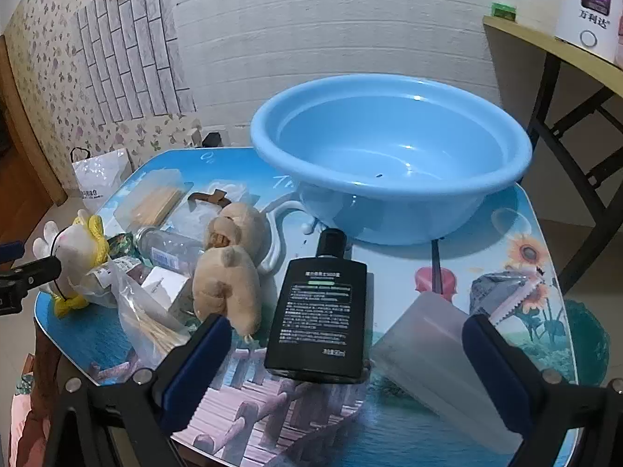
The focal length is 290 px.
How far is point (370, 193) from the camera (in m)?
0.16
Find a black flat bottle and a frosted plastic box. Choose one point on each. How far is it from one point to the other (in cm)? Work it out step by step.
Black flat bottle: pixel (321, 310), depth ≈ 18.1 cm
Frosted plastic box: pixel (439, 366), depth ≈ 14.8 cm
Difference across the image ≈ 7.6 cm
Depth difference = 18.1 - 14.8 = 3.3 cm
Total distance = sqrt(difference across the image^2 + depth difference^2) = sqrt(7.6^2 + 3.3^2) = 8.3 cm
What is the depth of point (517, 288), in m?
0.17
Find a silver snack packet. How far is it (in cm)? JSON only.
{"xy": [504, 292], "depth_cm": 17.1}
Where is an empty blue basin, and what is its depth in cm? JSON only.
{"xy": [393, 152], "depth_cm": 34.8}
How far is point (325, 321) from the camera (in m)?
0.17
